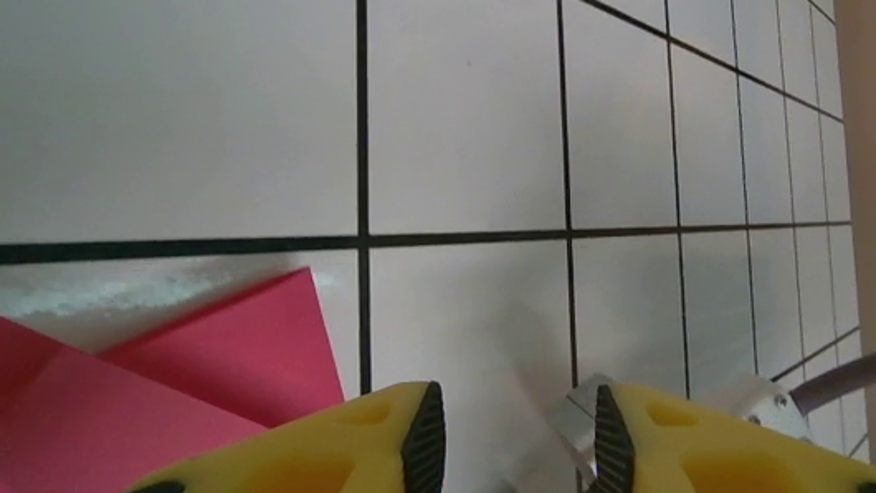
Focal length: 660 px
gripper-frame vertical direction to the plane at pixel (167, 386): Down.
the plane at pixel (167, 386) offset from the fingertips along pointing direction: 3.2 cm.
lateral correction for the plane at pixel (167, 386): Left by 7.3 cm.
